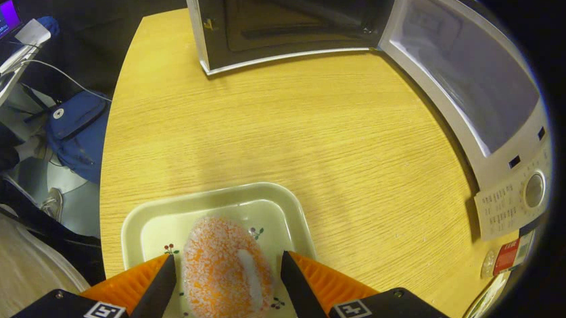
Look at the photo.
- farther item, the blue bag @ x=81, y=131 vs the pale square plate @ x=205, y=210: the blue bag
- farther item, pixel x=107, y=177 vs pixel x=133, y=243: pixel x=107, y=177
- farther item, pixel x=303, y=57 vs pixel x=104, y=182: pixel x=303, y=57
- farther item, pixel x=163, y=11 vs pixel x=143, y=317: pixel x=163, y=11
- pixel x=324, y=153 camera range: 215 millimeters
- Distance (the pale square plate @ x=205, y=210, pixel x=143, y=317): 113 millimeters
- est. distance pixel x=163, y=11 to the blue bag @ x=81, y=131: 759 millimeters
